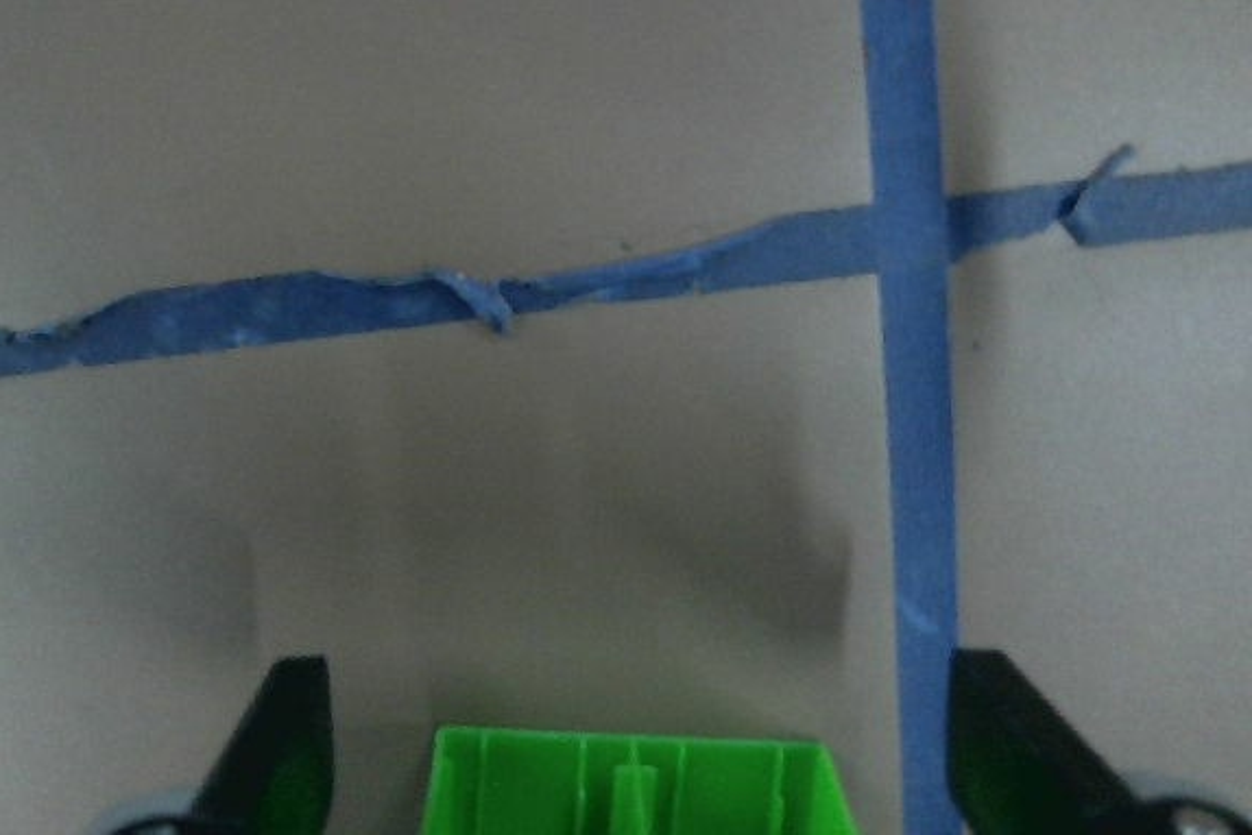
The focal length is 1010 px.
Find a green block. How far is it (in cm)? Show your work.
Location: (502, 781)
Edges: (430, 780), (836, 780)
Span in the image = 836 − 430 = 406 px
Actual span ≈ 6.2 cm
Distance from the camera = focal length × actual span ÷ span in the image = 1010 × 6.2 ÷ 406 = 15.4 cm
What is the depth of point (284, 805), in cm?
12.0
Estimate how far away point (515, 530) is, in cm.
15.5
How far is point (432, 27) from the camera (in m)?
0.137
